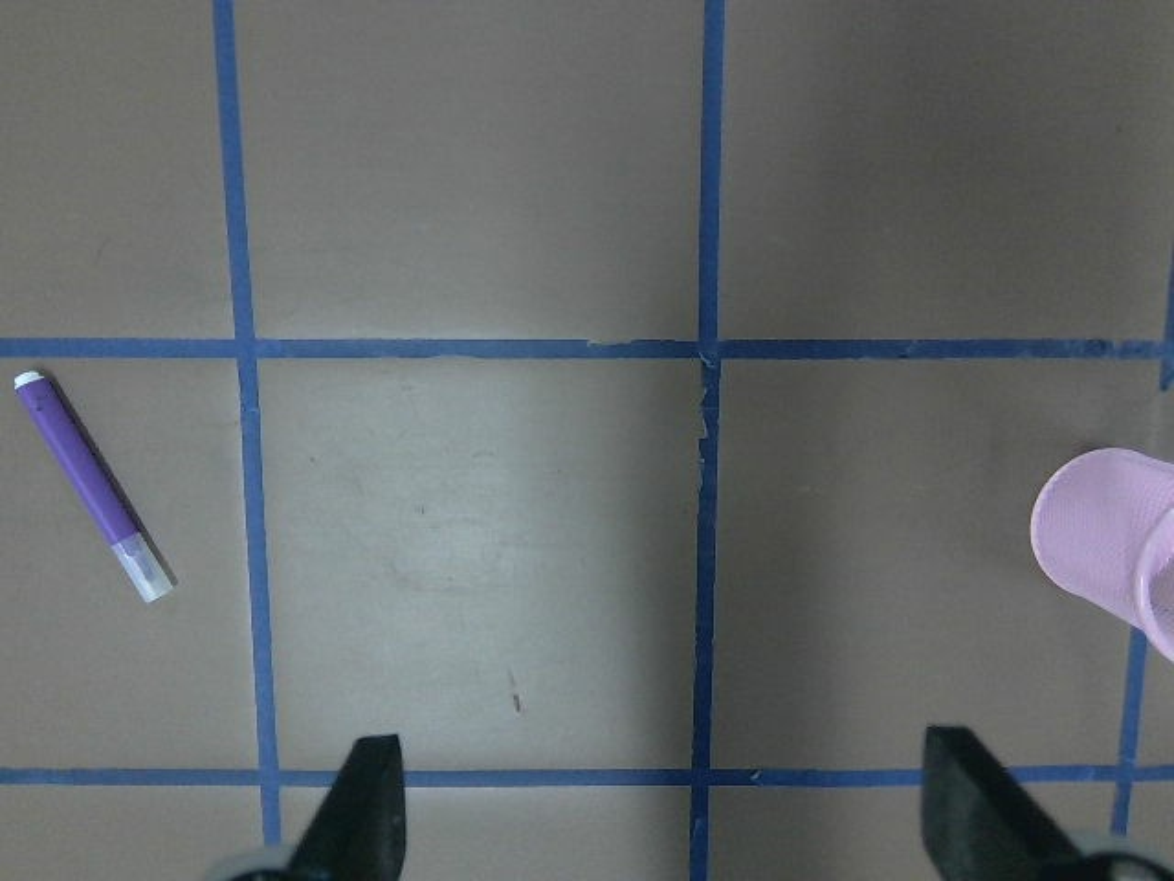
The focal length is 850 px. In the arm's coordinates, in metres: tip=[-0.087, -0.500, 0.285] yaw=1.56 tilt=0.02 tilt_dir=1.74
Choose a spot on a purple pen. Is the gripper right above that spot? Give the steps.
Purple pen: at (33, 390)
Going straight down, the gripper lands at: (611, 490)
Offset right in the image ≈ -0.294 m
Offset up in the image ≈ 0.062 m
Image right, in the arm's axes = (cos(yaw), sin(yaw)) = (cos(1.56), sin(1.56)) = (0.011, 1.000)
Image up, in the arm's axes = (-sin(yaw), cos(yaw)) = (-1.000, 0.011)
Move = offset right * image right + offset up * image up = -0.294 * (0.011, 1.000) + 0.062 * (-1.000, 0.011) = (-0.065, -0.293) m
Goal = tip + move = (-0.087, -0.500) + (-0.065, -0.293) = (-0.152, -0.793) m
Distance to move = sqrt((-0.065)^2 + (-0.293)^2) = 0.300 m
Lined up (within 0.02 m)? 0.300 >= 0.02, so no
